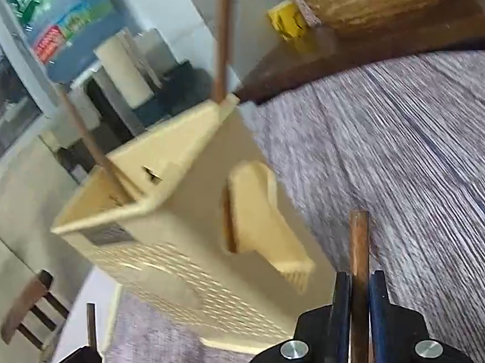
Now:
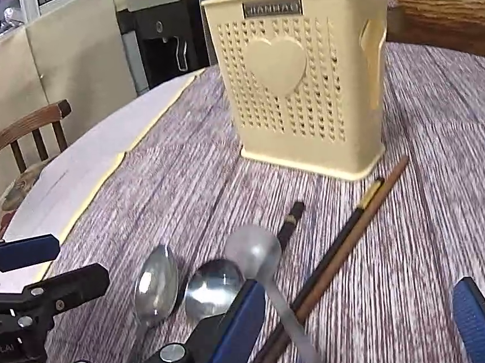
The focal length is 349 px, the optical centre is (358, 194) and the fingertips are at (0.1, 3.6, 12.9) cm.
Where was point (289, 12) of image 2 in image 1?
[124, 240]
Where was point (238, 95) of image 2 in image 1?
[159, 303]
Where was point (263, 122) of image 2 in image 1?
[198, 322]
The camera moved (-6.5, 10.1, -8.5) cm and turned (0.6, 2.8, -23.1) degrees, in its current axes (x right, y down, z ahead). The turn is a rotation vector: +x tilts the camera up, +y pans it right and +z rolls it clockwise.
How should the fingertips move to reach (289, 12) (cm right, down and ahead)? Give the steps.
Match in image 1: (124, 240)
Lens distortion: too large to triangulate
Estimated depth: about 21.1 cm
Right of the camera: about -4.7 cm
Down from the camera: about -12.4 cm
Offset = (right, down, depth) - fingertips = (-4.7, -12.4, 21.1) - (0.1, 3.6, 12.9) = (-4.8, -16.0, 8.2) cm
Between the fingers? no
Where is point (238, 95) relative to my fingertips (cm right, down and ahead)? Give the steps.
Match in image 1: (159, 303)
Lens distortion: too large to triangulate
Estimated depth: about 28.1 cm
Right of the camera: about -10.4 cm
Down from the camera: about -8.5 cm
Offset = (right, down, depth) - fingertips = (-10.4, -8.5, 28.1) - (0.1, 3.6, 12.9) = (-10.5, -12.1, 15.2) cm
Between the fingers? no
